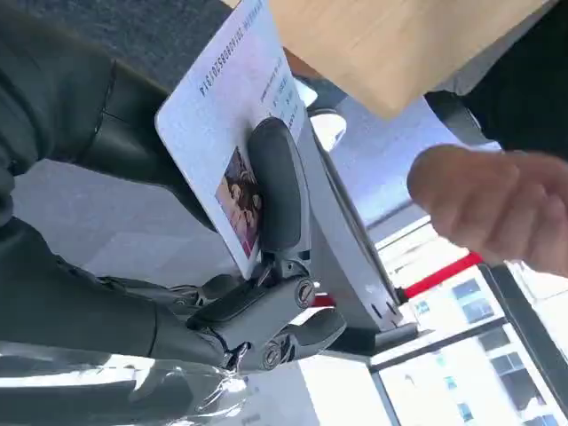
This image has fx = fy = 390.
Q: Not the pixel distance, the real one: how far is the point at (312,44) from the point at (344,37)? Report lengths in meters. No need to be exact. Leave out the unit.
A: 0.04
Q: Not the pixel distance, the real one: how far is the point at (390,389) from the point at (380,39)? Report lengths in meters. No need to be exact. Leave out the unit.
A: 3.69
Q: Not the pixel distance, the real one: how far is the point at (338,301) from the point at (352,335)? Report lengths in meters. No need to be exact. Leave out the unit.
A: 0.12
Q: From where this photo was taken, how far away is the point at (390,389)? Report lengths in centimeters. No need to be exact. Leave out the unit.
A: 352
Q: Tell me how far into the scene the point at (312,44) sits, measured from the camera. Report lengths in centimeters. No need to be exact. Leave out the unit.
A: 40
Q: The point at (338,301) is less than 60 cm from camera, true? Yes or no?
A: No
